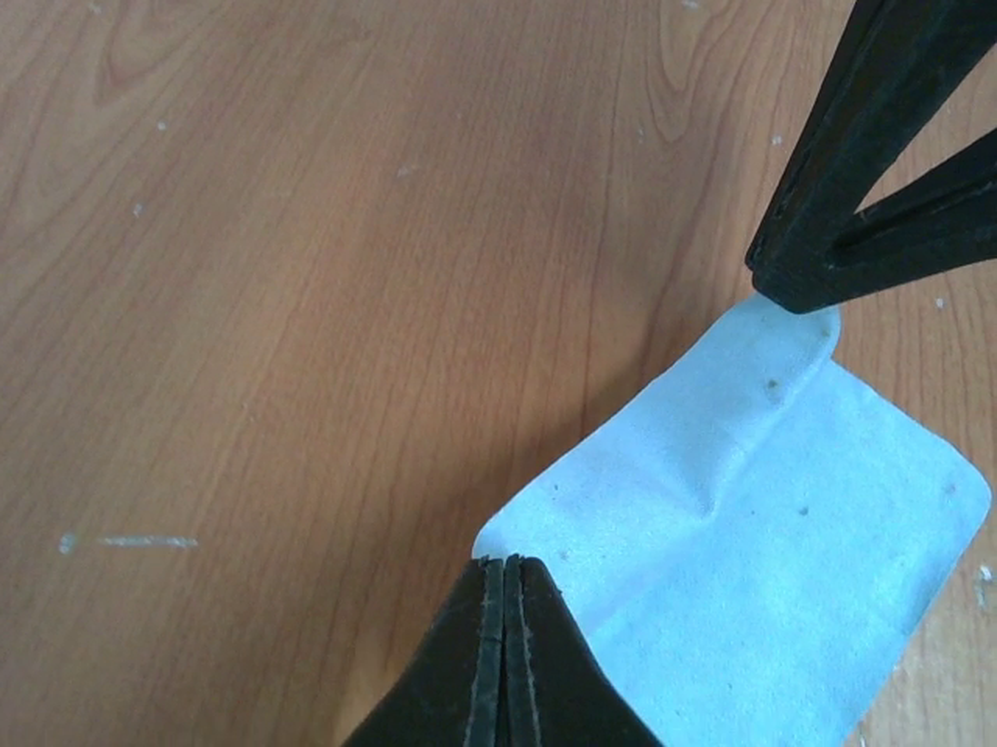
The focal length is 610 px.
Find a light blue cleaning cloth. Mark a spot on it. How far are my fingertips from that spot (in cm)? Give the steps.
Where the fingertips would meet: at (502, 598), depth ≈ 9.5 cm
Light blue cleaning cloth: at (750, 540), depth ≈ 15.1 cm
Forward = object depth - fingertip depth = 15.1 - 9.5 = 5.6 cm
Right of the fingertips ≈ 6.3 cm
Down from the fingertips ≈ 0.6 cm
Straight-line distance = sqrt(forward^2 + right^2 + down^2) = sqrt(5.6^2 + 6.3^2 + 0.6^2) = 8.5 cm
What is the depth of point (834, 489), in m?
0.16
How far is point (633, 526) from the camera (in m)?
0.14
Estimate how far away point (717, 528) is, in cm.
15.0
